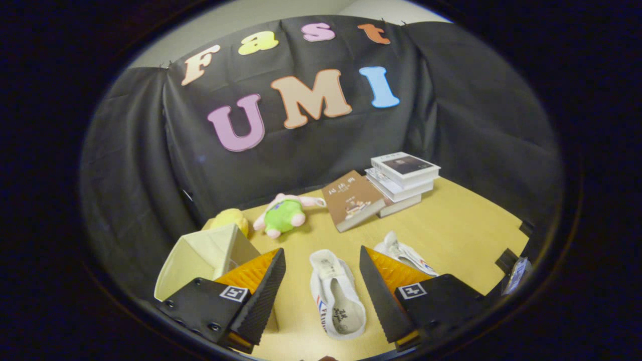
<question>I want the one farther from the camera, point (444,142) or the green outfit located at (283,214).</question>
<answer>point (444,142)</answer>
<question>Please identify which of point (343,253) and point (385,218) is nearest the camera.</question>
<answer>point (343,253)</answer>
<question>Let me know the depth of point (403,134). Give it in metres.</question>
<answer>0.852 m</answer>
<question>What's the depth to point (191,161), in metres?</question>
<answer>0.716 m</answer>
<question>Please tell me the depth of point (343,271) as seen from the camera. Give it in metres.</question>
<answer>0.253 m</answer>
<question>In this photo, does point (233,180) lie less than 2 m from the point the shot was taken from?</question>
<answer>yes</answer>
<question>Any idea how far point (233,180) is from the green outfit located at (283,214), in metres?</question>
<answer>0.541 m</answer>
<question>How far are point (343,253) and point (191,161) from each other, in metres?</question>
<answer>0.961 m</answer>
